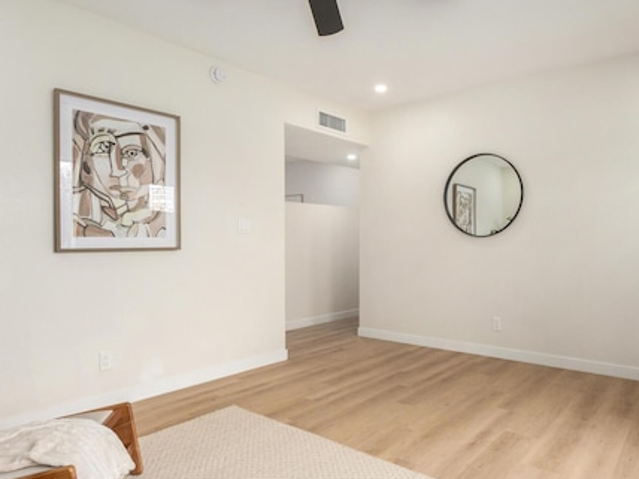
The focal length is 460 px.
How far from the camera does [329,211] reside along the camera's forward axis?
6477 mm

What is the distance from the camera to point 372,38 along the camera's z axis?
10.7 feet

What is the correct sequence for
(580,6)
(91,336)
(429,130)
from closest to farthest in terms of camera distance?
(580,6) < (91,336) < (429,130)

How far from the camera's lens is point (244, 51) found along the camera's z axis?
3.64 m

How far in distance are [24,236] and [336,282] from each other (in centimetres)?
415

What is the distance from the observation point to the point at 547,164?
12.6 ft

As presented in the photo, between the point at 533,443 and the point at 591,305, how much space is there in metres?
1.69

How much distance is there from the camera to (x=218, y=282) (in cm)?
385

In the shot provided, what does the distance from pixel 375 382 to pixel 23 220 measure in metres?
2.55

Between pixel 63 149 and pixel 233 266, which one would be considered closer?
pixel 63 149

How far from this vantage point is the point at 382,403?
10.2 feet

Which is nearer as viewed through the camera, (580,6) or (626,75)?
(580,6)

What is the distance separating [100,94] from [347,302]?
4336mm

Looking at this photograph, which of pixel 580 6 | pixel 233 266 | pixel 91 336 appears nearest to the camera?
pixel 580 6

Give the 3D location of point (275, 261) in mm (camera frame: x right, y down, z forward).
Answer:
(-380, 201, 4265)

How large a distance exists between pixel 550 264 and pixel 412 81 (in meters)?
2.04

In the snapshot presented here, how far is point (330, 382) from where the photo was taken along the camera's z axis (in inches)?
141

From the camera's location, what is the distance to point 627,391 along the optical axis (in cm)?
311

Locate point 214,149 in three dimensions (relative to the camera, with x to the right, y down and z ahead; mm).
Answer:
(-819, -715, 3805)

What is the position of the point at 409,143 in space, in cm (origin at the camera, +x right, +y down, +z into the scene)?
(97, -102, 483)

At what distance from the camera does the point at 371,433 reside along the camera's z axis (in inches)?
104

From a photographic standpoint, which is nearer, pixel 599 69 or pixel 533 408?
pixel 533 408

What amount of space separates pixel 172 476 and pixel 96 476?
1.83 ft
